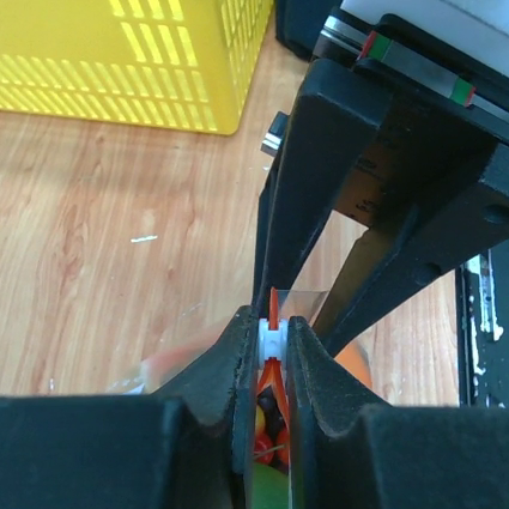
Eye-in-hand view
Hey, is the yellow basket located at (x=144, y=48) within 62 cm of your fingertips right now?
Yes
